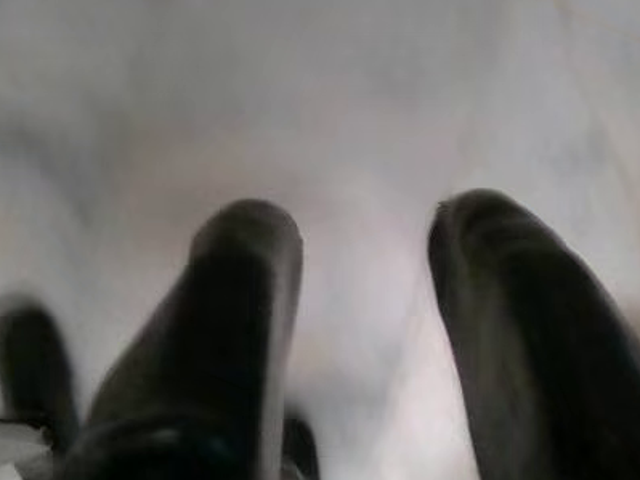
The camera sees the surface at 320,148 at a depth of 64.6 cm.
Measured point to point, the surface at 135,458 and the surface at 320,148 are 58.0 cm apart.
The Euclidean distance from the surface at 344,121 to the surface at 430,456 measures 34.2 cm.
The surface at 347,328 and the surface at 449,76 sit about 26.6 cm from each other.
